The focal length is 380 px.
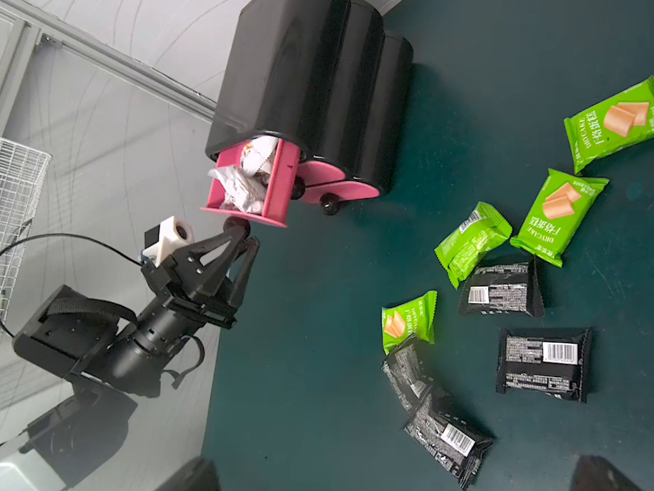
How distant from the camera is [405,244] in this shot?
0.461 metres

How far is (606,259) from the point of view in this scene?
0.278 metres

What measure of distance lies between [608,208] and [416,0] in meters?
0.441

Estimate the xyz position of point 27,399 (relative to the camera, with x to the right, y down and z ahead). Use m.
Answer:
(-0.503, 0.250, 0.720)

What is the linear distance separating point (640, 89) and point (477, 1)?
0.266 metres

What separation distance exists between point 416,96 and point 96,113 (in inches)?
26.34

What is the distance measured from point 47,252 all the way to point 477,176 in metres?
0.767

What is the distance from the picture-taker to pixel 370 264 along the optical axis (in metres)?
0.501

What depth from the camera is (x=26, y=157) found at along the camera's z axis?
731 mm

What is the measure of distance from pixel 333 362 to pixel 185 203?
56.6 cm

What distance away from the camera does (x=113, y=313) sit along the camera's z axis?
1.400ft

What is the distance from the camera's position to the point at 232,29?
2.523ft

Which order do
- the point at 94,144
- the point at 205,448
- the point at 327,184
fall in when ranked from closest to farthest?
1. the point at 327,184
2. the point at 205,448
3. the point at 94,144

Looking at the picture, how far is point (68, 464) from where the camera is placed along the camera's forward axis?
0.381m

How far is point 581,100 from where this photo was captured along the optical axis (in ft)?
1.085

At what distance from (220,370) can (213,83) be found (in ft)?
1.895

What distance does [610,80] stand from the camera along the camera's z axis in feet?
1.031

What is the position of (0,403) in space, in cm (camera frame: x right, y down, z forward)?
(-52.9, 24.6, 70.2)

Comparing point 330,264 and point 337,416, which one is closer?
point 337,416

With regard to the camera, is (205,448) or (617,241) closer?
(617,241)

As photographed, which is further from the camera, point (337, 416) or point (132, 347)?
point (337, 416)

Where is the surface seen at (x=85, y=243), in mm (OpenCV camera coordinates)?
(-453, 0, 808)

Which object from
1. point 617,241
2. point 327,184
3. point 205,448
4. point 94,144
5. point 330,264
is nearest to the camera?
point 617,241
